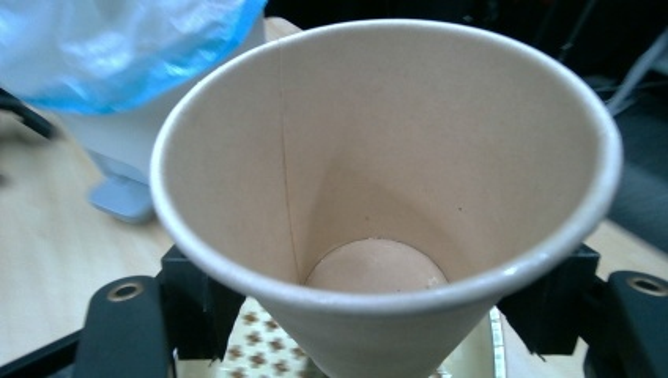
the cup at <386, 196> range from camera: 14.0 centimeters
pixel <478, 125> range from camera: 9.0 centimeters
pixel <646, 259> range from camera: 32.0 centimeters
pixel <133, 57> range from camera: 20.4 centimeters
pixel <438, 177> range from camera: 11.5 centimeters
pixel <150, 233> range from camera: 34.0 centimeters
